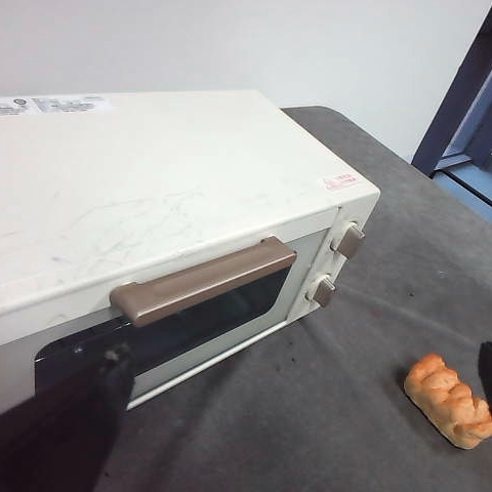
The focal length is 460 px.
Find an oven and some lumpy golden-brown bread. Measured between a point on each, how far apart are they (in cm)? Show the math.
Oven: at (158, 196), depth ~ 33.4 cm
Lumpy golden-brown bread: at (448, 400), depth ~ 49.9 cm
Offset across the image ~ 32.6 cm
Depth offset = 49.9 - 33.4 = 16.5 cm
Total distance = sqrt(offset across the image**2 + depth offset**2) = sqrt(32.6**2 + 16.5**2) = 36.5 cm
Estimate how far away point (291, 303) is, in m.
0.505
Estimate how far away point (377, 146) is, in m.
1.088
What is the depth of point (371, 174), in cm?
95.8
